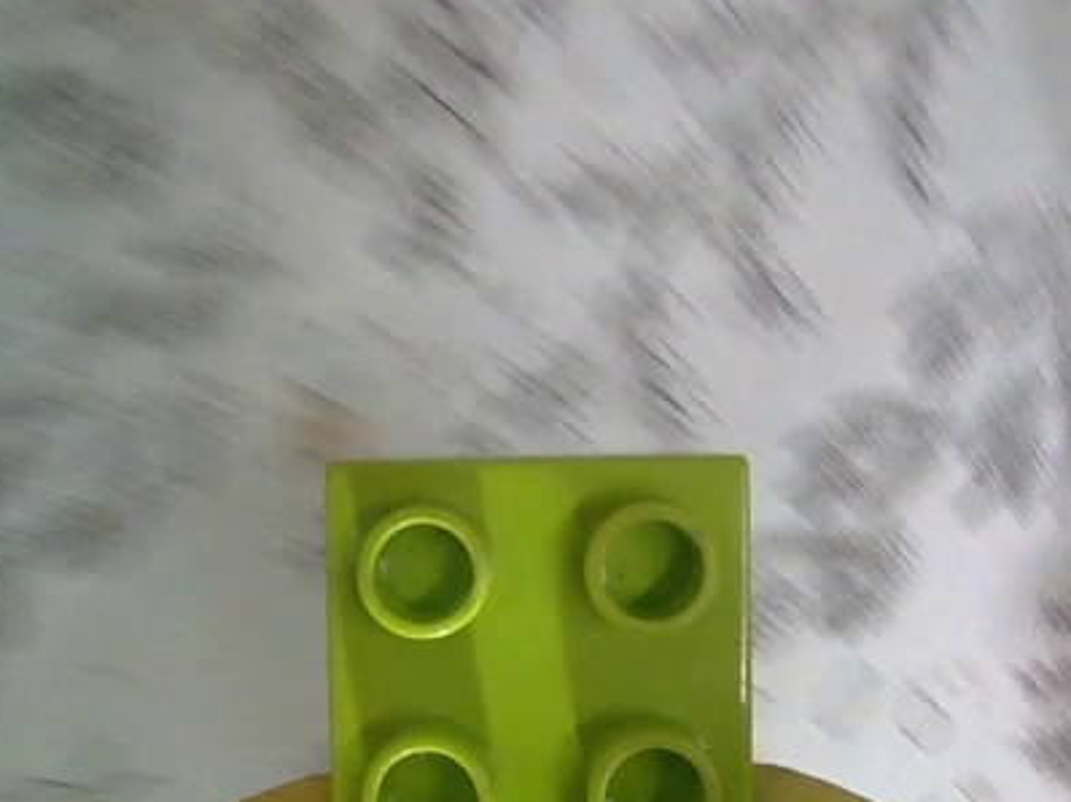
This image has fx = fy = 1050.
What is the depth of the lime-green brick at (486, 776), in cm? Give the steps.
True span ≈ 3.1 cm
Endpoints: (334, 779), (751, 772)
Span in pixels = sqrt((751 - 334)^2 + (779 - 772)^2) = 417 px
Distance from the camera = focal length * true span / span in pixels = 1050 * 3.1 / 417 = 7.8 cm
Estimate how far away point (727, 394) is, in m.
0.156
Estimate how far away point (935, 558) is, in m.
0.153
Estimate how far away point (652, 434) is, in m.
0.155
